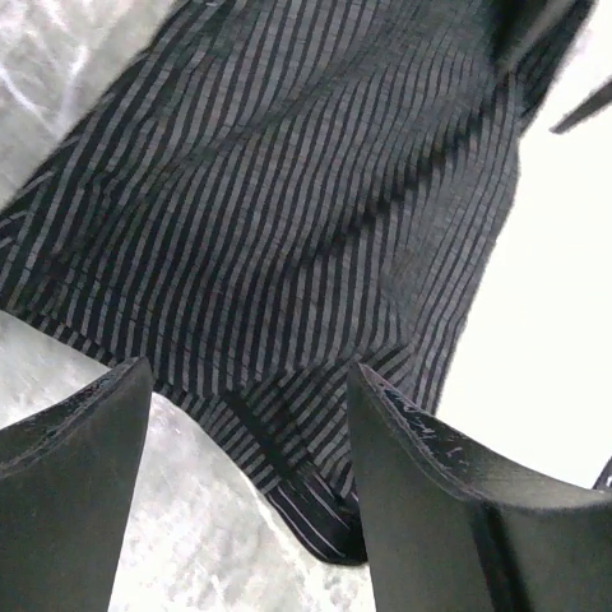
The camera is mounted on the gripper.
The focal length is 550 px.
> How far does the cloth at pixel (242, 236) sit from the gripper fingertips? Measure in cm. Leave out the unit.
6.2
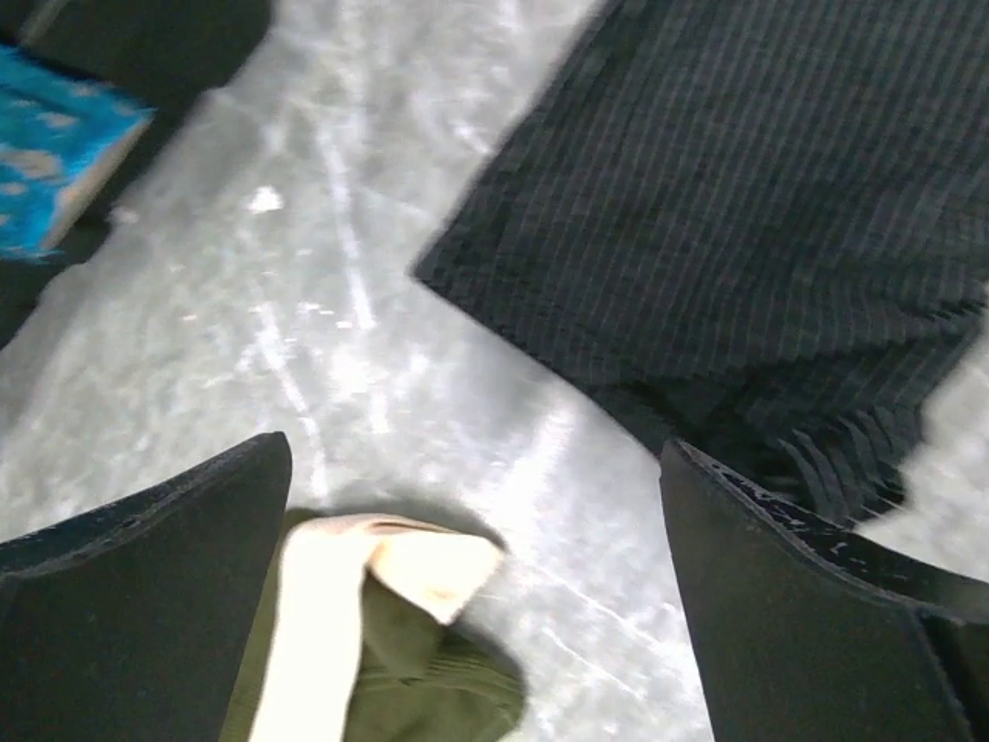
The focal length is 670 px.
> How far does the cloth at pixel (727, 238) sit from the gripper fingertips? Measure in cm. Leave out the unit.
13.5
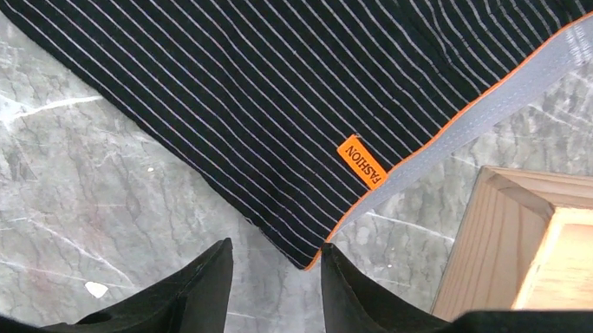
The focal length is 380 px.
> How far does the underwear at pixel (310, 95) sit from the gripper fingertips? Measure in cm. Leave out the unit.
6.4
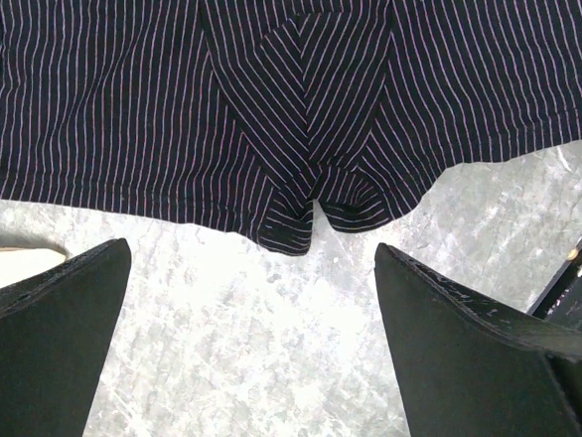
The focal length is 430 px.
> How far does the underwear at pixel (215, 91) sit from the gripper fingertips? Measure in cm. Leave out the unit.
11.6
